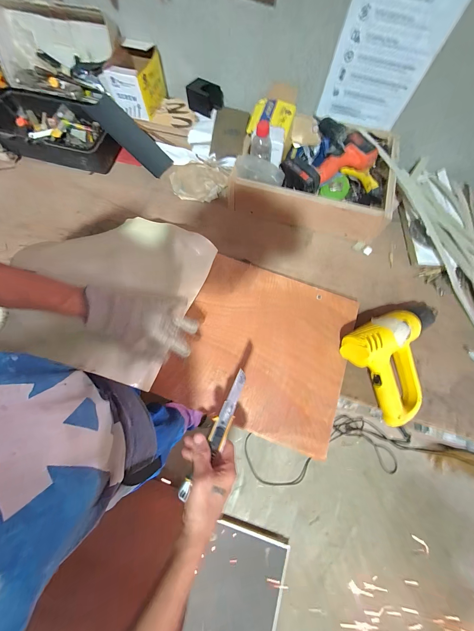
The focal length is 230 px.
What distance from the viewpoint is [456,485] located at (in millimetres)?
1038

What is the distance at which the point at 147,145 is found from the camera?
692 millimetres

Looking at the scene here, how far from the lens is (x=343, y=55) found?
1.691ft

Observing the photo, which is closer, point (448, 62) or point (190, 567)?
point (190, 567)

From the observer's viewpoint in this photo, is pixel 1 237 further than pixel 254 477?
No

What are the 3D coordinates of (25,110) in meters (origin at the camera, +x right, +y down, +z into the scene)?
(-0.659, -0.640, 0.717)

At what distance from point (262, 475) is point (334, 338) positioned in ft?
3.002

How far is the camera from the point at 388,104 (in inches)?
21.87

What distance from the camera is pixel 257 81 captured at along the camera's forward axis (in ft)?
2.039

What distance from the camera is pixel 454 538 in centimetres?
98.8

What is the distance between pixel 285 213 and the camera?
61.2 centimetres

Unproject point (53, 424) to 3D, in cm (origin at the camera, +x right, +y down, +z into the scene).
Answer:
(-21.4, 12.7, 26.9)

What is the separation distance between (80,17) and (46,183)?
42.6 centimetres

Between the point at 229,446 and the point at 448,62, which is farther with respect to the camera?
the point at 448,62

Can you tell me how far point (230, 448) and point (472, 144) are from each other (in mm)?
894

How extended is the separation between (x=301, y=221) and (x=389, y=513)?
1260mm

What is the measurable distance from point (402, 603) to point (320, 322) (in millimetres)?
1144

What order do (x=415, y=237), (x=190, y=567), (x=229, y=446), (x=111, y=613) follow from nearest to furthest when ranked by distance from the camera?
(x=190, y=567) → (x=229, y=446) → (x=111, y=613) → (x=415, y=237)

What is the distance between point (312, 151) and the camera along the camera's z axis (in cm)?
60.5

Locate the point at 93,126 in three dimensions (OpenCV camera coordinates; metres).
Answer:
(-0.441, -0.580, 0.704)

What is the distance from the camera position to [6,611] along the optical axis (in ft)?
0.555

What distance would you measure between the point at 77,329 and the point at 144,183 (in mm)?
495

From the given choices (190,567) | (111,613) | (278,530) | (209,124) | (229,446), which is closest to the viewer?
(190,567)
